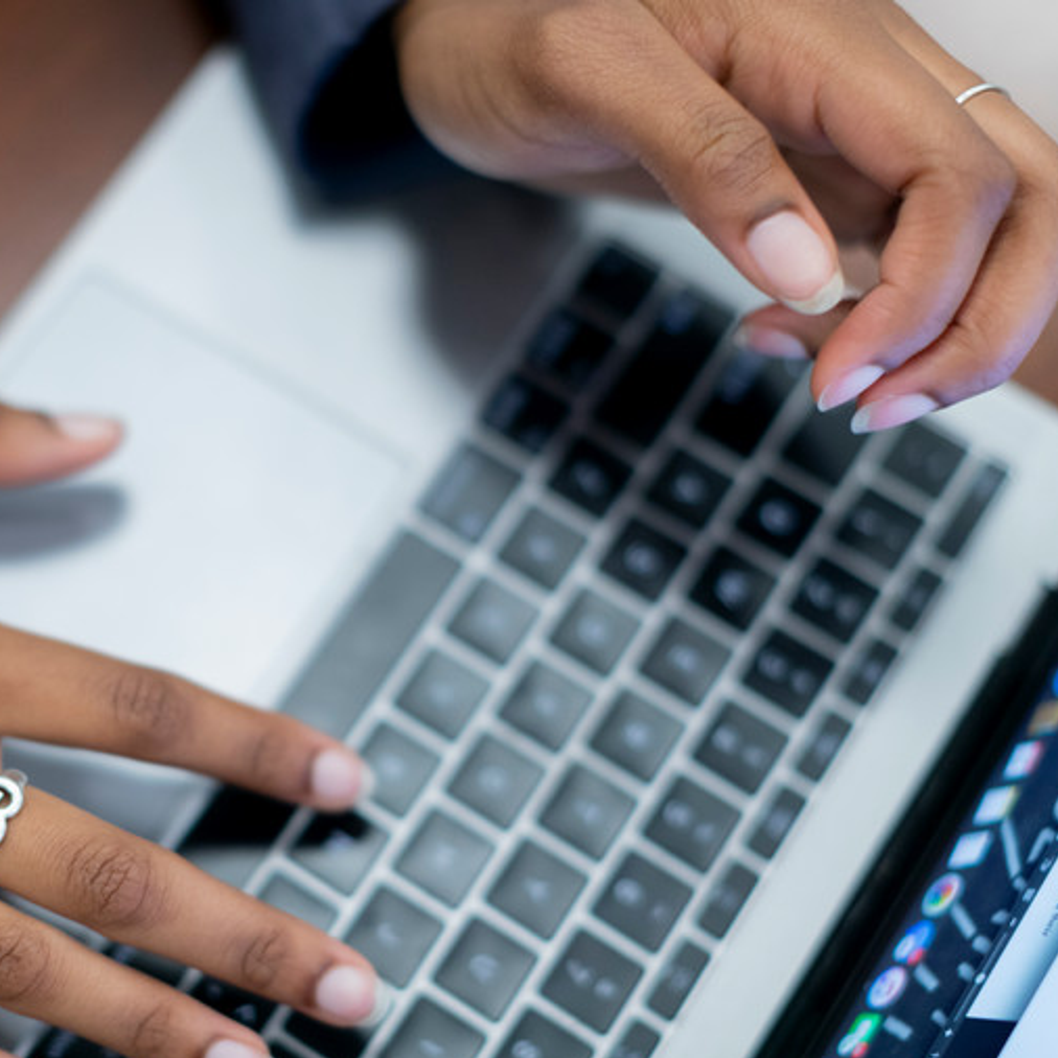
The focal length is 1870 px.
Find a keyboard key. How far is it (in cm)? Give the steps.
Position in the image: (371, 634)
Edges: (308, 722), (433, 546)
Apparent size = √((433 - 308)² + (722 - 546)²) = 216 px
True size ≈ 4.6 cm
Depth = focal length · true size / apparent size = 1870 · 4.6 / 216 = 39.8 cm
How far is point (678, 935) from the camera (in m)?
0.38
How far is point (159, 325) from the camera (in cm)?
42.2
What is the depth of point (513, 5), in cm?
39.0
